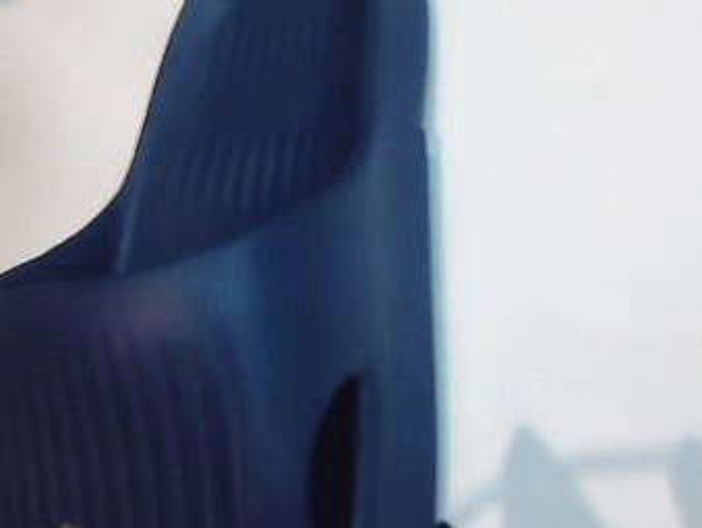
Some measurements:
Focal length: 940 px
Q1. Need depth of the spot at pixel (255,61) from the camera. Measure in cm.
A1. about 27.4cm

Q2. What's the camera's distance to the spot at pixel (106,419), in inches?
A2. about 7.9in

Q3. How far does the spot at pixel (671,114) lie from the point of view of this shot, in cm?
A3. about 22.1cm

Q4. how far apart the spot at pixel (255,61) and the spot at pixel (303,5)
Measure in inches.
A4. about 0.9in

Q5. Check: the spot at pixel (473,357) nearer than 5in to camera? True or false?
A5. false

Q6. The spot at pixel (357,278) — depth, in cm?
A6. about 20.8cm

